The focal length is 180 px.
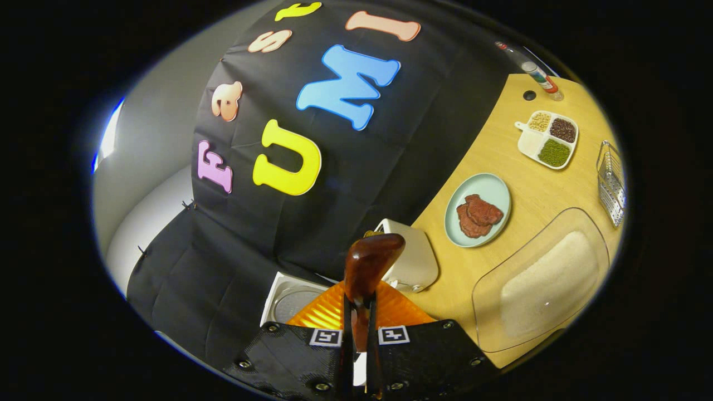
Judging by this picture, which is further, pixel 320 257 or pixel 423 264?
pixel 320 257

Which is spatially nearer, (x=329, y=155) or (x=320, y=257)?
(x=329, y=155)

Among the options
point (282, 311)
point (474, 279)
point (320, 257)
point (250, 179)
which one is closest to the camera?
point (474, 279)

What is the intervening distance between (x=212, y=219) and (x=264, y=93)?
93.2cm

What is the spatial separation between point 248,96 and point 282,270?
1094 millimetres

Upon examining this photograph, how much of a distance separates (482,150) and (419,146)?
233 mm

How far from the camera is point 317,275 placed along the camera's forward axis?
3.313 ft

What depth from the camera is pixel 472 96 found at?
44.3 cm

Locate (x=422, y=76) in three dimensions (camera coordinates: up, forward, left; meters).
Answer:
(0.508, 0.444, -0.226)

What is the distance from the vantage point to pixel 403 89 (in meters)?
0.494

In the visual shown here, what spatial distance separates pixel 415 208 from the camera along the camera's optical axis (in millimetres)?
744

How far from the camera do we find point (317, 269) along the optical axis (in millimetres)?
976

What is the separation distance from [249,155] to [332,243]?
2.102 feet

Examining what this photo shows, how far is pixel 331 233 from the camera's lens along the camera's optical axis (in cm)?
85.5

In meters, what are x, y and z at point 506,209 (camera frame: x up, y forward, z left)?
(-0.014, 0.307, -0.341)

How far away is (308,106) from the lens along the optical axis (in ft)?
1.866

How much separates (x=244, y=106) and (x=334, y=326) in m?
0.921

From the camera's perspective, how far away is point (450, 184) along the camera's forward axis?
0.587 metres

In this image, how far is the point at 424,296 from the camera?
45.4cm

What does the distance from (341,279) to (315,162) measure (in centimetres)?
78.1

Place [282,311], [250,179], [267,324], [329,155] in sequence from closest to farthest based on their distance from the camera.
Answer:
[267,324], [282,311], [329,155], [250,179]

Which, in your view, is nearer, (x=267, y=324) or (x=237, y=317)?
(x=267, y=324)

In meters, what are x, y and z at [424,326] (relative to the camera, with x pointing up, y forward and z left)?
(-0.067, 0.064, -0.032)
